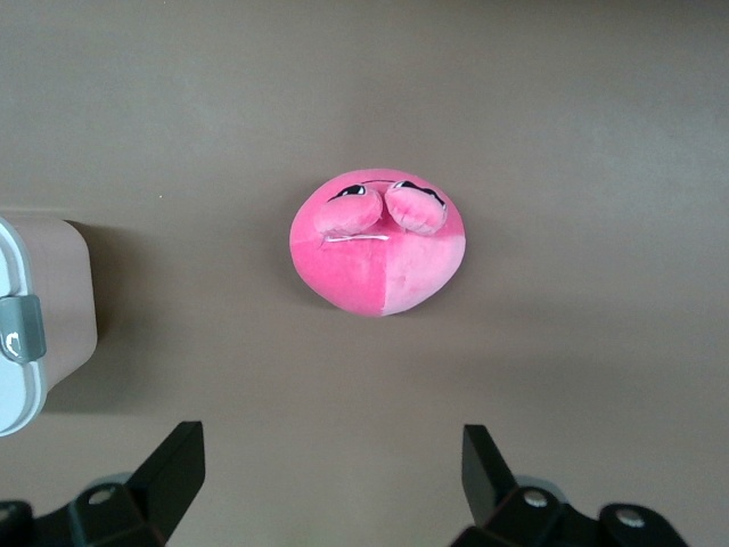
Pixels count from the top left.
Is 'go left' good advice for getting the gripper to the lid, judging by the camera view?
Answer: yes
After a quarter turn clockwise, is the lid above or below the toy?
Answer: above
With image rows numbered from the top starting at zero, is the row number of the toy smaller than that of the lid?
Answer: yes
